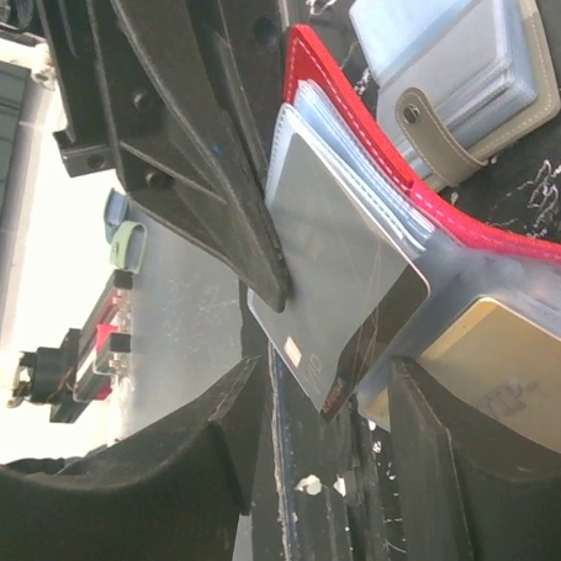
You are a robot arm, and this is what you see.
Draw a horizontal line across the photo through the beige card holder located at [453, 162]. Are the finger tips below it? yes
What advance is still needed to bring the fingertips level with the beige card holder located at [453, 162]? 136 mm
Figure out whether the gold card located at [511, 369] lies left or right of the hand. right
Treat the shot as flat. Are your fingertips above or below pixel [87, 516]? above
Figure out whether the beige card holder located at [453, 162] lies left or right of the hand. right
